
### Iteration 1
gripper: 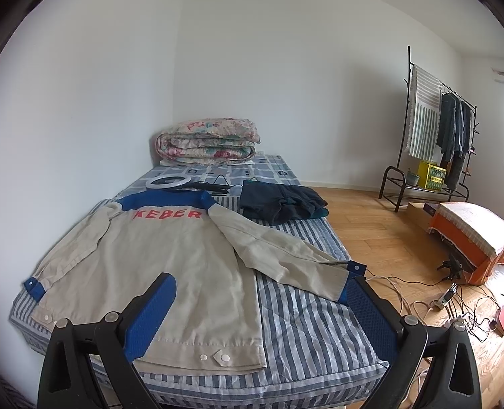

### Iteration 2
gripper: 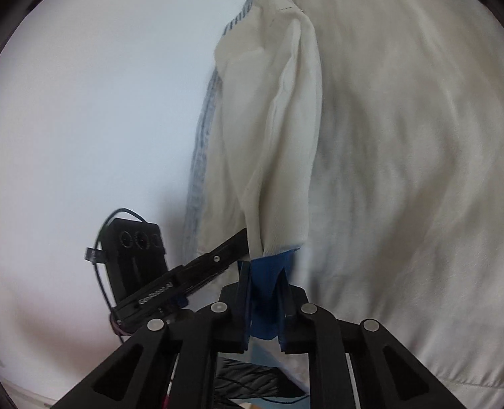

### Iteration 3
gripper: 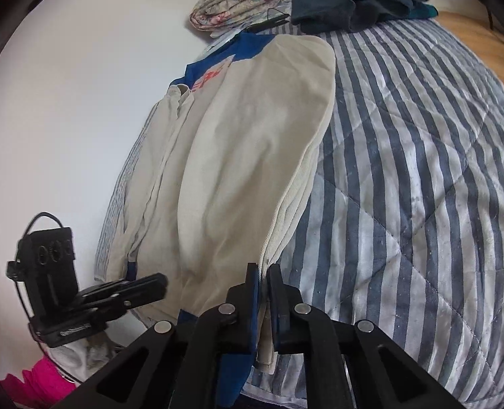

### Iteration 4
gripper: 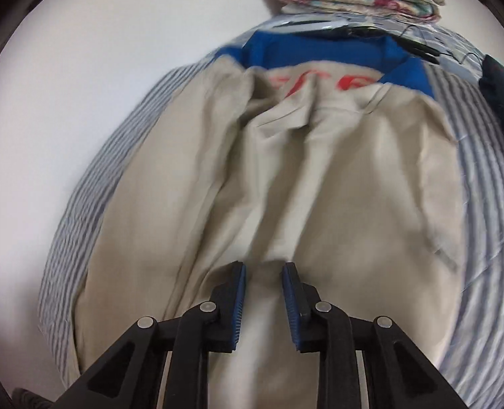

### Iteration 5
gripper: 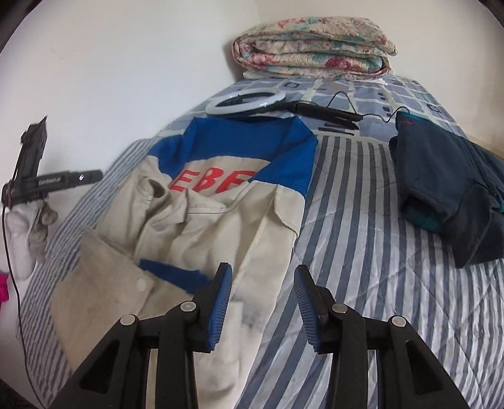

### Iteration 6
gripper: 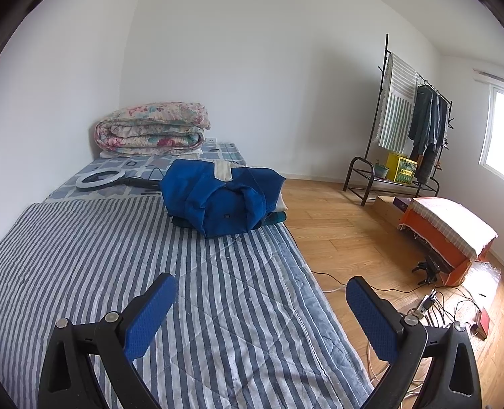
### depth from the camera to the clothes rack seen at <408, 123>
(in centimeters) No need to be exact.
~149cm

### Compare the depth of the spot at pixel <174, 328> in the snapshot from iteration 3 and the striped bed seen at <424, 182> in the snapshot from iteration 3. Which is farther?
The striped bed seen at <424, 182> in the snapshot from iteration 3

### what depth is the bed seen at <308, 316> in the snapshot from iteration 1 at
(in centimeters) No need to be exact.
~35cm

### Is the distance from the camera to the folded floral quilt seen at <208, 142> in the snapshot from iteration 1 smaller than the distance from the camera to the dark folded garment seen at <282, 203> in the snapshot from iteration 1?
No

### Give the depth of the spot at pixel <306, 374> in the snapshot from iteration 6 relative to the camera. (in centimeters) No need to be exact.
~22cm

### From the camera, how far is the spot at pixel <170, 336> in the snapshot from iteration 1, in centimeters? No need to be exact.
~30cm

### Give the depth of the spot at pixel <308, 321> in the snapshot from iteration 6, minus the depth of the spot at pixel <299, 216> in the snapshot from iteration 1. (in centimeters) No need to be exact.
-39cm

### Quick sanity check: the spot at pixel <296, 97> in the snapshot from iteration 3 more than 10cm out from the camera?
Yes

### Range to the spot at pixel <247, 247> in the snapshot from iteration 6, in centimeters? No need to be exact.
~49cm

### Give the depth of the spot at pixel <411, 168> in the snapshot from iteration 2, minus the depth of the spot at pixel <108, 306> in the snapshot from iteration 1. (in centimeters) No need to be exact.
-23cm

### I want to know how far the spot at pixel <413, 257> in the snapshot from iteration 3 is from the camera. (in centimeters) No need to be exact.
~10cm

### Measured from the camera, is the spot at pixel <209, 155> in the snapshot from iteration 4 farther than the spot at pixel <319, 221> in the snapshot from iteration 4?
Yes

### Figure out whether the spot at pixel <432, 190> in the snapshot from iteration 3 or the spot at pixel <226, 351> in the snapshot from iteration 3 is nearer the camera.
The spot at pixel <226, 351> in the snapshot from iteration 3

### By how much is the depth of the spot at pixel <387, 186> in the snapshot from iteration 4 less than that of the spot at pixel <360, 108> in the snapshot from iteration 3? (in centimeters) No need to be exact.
4cm

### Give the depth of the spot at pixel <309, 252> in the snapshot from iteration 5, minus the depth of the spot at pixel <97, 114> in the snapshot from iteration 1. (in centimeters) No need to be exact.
-51cm

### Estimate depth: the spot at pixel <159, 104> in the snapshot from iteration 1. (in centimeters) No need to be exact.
~144cm

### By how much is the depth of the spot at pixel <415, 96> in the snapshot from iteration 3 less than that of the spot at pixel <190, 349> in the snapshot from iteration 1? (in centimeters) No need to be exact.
15cm

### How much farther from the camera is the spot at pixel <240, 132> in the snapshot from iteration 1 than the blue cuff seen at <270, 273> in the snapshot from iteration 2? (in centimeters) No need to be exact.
124cm

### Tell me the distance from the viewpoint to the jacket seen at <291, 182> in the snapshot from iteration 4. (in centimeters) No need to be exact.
~14cm

